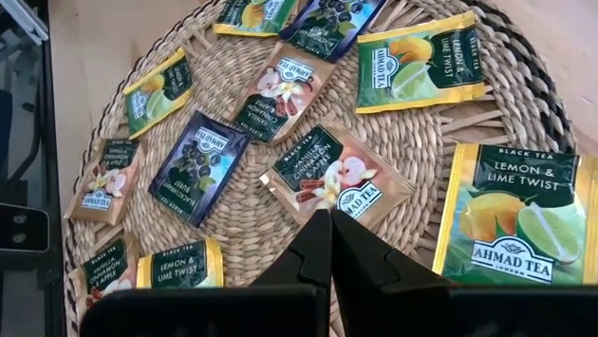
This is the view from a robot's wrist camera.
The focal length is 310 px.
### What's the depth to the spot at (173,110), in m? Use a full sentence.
The distance between the lens and the spot at (173,110) is 0.258 meters.

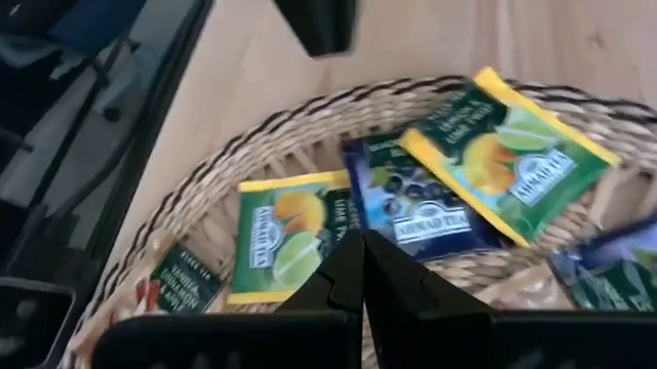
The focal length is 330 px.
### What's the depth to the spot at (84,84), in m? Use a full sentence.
The distance between the lens and the spot at (84,84) is 1.715 meters.

